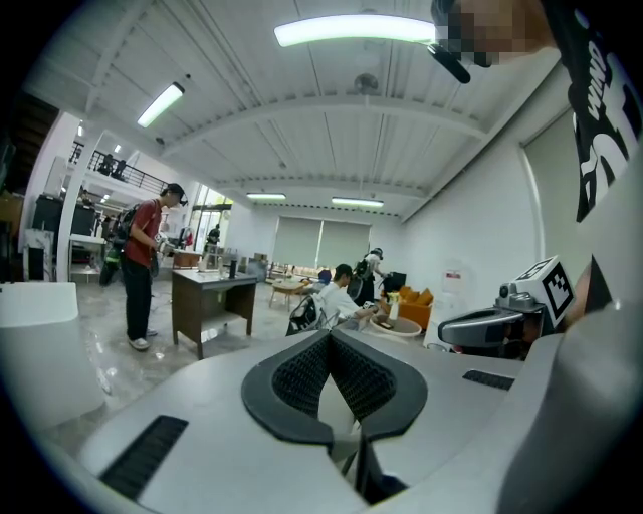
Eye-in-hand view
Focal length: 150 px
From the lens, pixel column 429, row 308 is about 7.2 feet away.
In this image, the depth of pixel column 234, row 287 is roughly 5.5 feet.
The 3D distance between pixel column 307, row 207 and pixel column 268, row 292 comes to 9.7 feet.
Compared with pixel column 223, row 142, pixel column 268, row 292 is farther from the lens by 5.5 feet.
